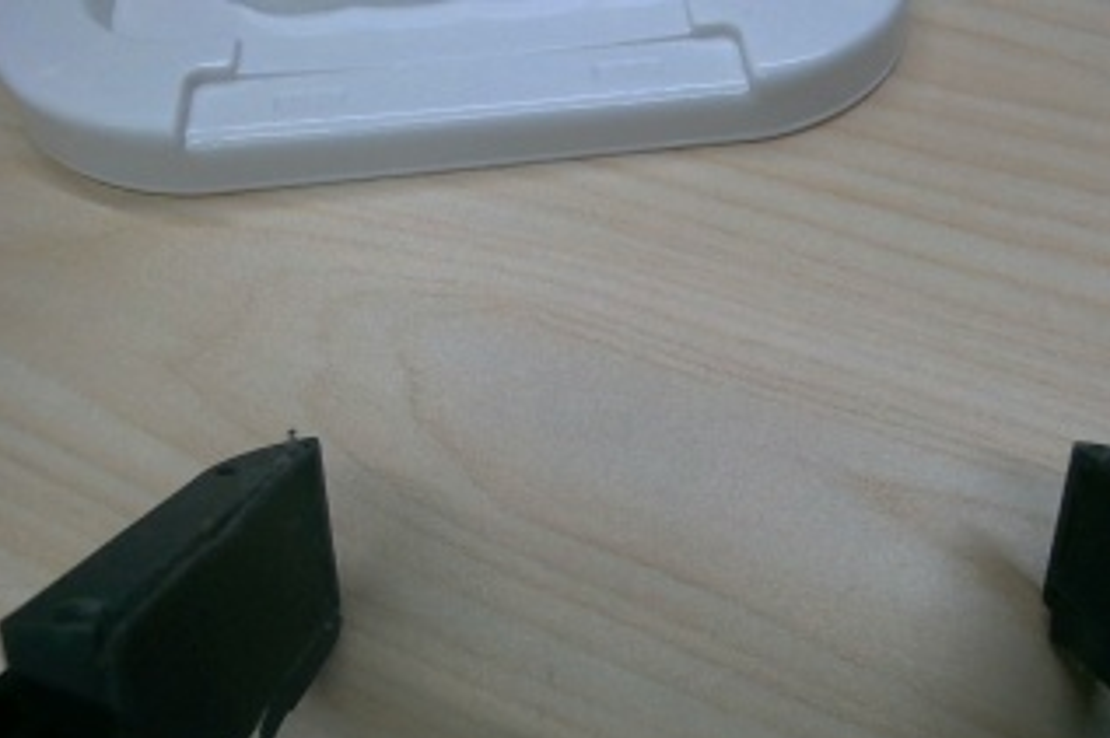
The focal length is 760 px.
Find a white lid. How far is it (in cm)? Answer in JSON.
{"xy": [187, 96], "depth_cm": 12.4}
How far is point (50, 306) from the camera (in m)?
0.118
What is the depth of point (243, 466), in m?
0.073
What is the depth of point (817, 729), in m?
0.090
